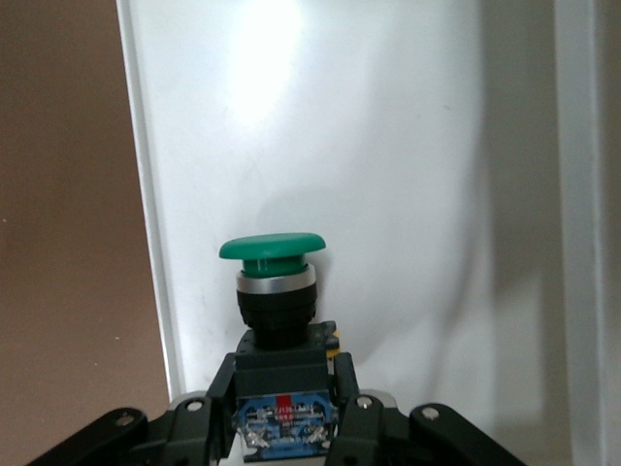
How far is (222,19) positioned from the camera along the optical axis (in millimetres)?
157

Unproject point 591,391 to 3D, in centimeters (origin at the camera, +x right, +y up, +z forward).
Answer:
(12.9, -7.3, 17.3)

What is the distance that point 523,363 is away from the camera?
0.574ft

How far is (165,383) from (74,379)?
0.219 feet

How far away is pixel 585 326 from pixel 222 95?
0.192 metres

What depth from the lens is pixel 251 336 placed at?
0.482 feet

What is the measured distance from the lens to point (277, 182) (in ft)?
0.542

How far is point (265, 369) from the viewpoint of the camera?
5.16 inches

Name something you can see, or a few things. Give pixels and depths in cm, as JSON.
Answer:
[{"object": "button", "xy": [273, 291], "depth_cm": 13.2}]

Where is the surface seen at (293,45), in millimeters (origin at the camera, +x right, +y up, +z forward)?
(-8, 80, 159)

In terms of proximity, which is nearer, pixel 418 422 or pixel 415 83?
pixel 418 422

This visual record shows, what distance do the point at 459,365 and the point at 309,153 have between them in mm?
120

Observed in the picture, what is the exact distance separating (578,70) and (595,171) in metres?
0.042

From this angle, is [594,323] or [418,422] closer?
[418,422]

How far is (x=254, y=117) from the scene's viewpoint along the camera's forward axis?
6.37 inches

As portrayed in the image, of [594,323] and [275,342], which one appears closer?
[275,342]

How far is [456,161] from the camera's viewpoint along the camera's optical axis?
0.164m

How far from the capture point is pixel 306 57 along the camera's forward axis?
0.159m
